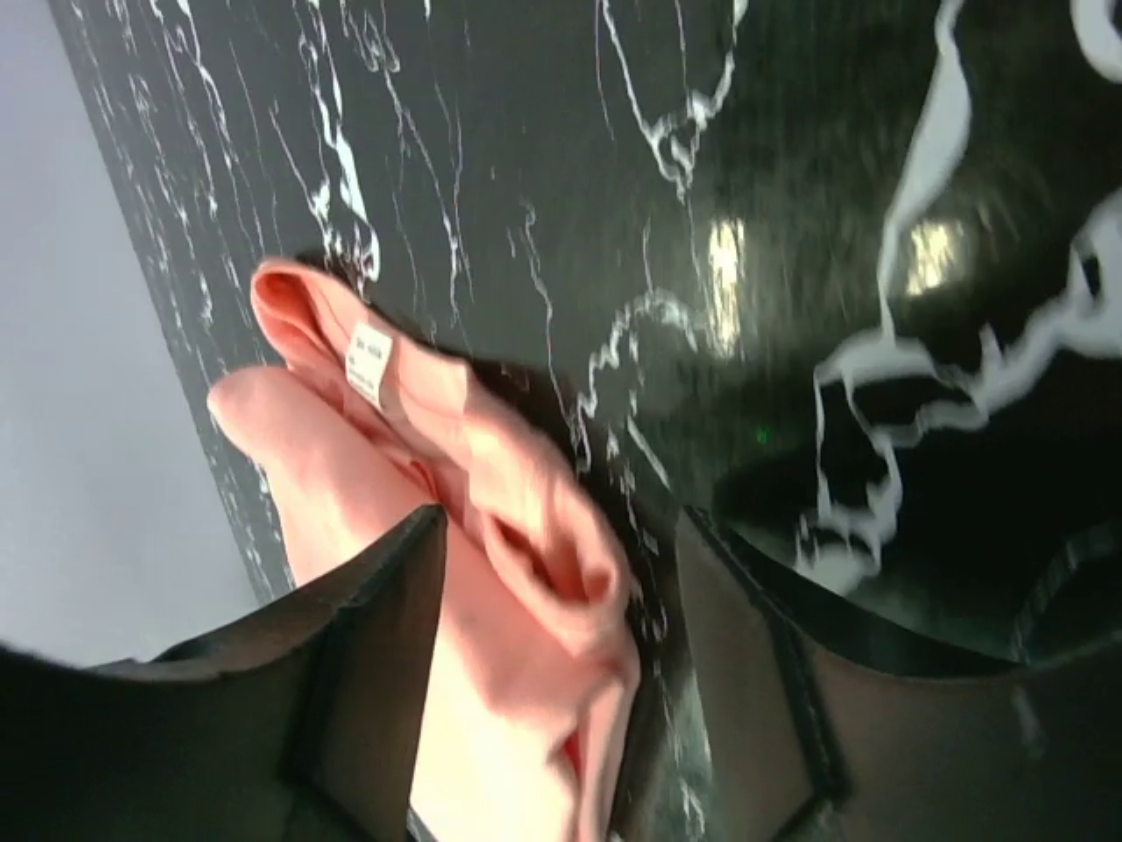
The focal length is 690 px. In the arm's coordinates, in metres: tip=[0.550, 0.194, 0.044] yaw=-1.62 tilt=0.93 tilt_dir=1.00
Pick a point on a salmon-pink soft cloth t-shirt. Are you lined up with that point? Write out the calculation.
Salmon-pink soft cloth t-shirt: at (535, 662)
Where the gripper would land if lowered straight down: (648, 475)
Gap right in the image ≈ -0.013 m
Gap up in the image ≈ -0.053 m
Image right, in the arm's axes = (cos(yaw), sin(yaw)) = (cos(-1.62), sin(-1.62)) = (-0.049, -0.999)
Image up, in the arm's axes = (-sin(yaw), cos(yaw)) = (0.999, -0.049)
Move = gap right × image right + gap up × image up = -0.013 × (-0.049, -0.999) + (-0.053) × (0.999, -0.049) = (-0.052, 0.016) m
New position = tip + move = (0.550, 0.194) + (-0.052, 0.016) = (0.498, 0.210) m
Length of the move = √((-0.052)² + 0.016²) = 0.054 m
Lined up (within 0.02 m)? 0.054 ≥ 0.02, so no
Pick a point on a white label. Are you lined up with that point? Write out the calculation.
White label: at (369, 355)
Where the gripper would land if lowered straight down: (648, 475)
Gap right in the image ≈ -0.126 m
Gap up in the image ≈ -0.001 m
Image right, in the arm's axes = (cos(yaw), sin(yaw)) = (cos(-1.62), sin(-1.62)) = (-0.049, -0.999)
Image up, in the arm's axes = (-sin(yaw), cos(yaw)) = (0.999, -0.049)
Move = gap right × image right + gap up × image up = -0.126 × (-0.049, -0.999) + (-0.001) × (0.999, -0.049) = (0.005, 0.126) m
New position = tip + move = (0.550, 0.194) + (0.005, 0.126) = (0.555, 0.320) m
Length of the move = √(0.005² + 0.126²) = 0.126 m
Lined up (within 0.02 m)? 0.126 ≥ 0.02, so no
